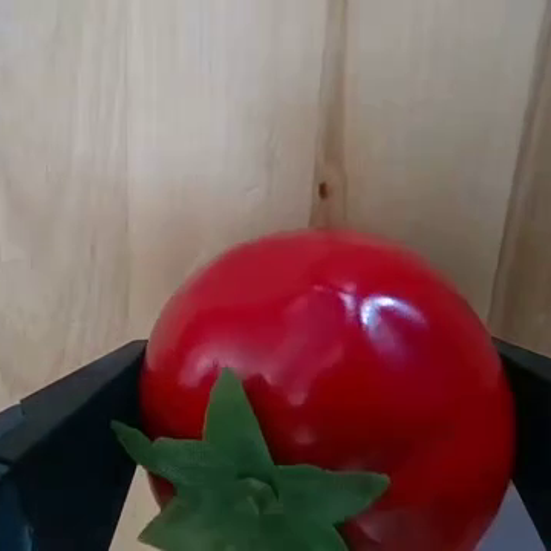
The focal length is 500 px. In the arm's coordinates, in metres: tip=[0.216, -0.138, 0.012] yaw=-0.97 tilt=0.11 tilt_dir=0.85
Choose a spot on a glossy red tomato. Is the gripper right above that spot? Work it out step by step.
Glossy red tomato: pixel (322, 311)
Spot straight below the gripper: (308, 366)
Offset right in the image ≈ -0.001 m
Offset up in the image ≈ 0.022 m
Image right, in the arm's axes = (cos(yaw), sin(yaw)) = (cos(-0.97), sin(-0.97)) = (0.565, -0.825)
Image up, in the arm's axes = (-sin(yaw), cos(yaw)) = (0.825, 0.565)
Move = offset right × image right + offset up × image up = -0.001 × (0.565, -0.825) + 0.022 × (0.825, 0.565) = (0.018, 0.013) m
Target = tip + move = (0.216, -0.138) + (0.018, 0.013) = (0.234, -0.125) m
Length of the move = √(0.018² + 0.013²) = 0.022 m
Lined up (within 0.02 m)? 0.022 ≥ 0.02, so no
